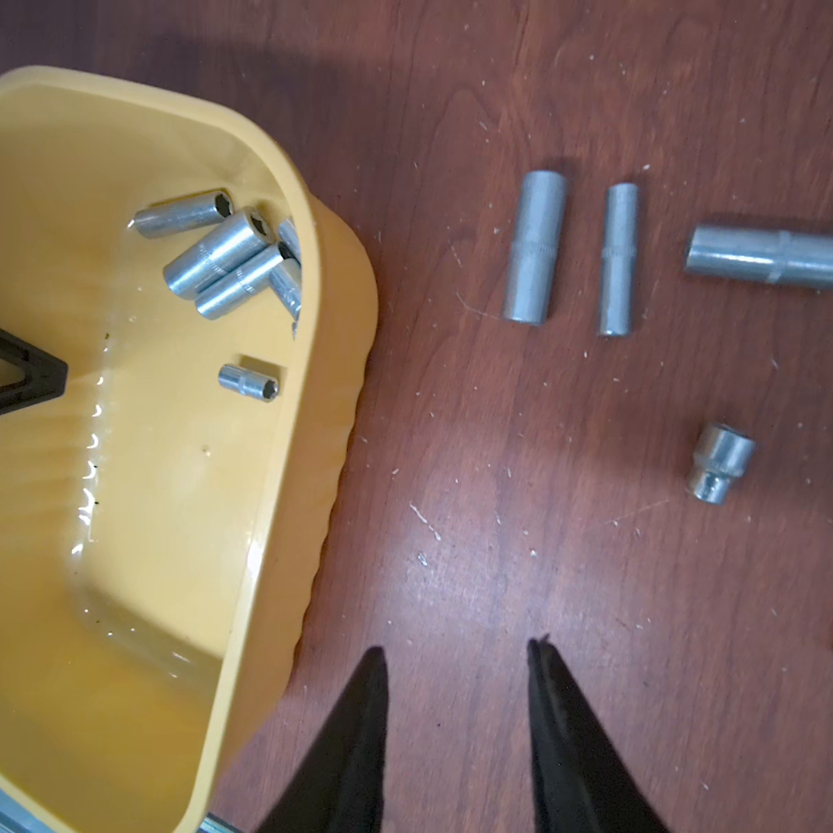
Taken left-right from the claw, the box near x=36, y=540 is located 21.0 cm to the left.
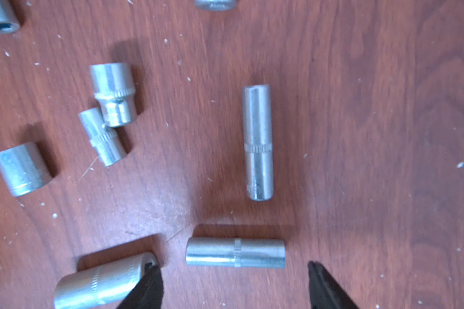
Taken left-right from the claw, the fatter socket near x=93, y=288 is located 6.9 cm to the left.
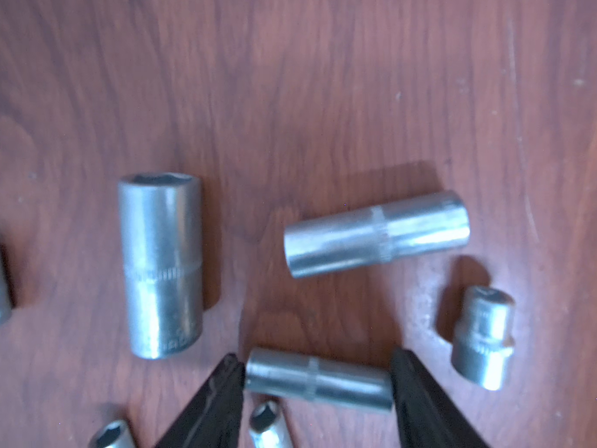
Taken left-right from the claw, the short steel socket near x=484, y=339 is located 4.6 cm to the right.
